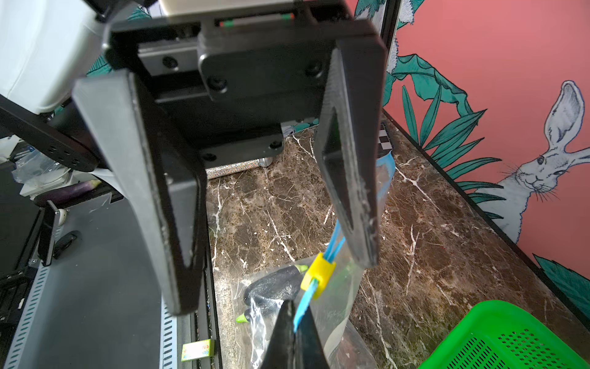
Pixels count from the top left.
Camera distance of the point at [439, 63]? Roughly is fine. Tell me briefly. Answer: The depth at the point at [439, 63] is 55cm.
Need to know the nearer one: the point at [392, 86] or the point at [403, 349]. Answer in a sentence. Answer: Between the point at [392, 86] and the point at [403, 349], the lens is nearest to the point at [403, 349].
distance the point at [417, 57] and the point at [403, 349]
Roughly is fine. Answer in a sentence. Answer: A string stretched from the point at [417, 57] to the point at [403, 349] would measure 70cm.
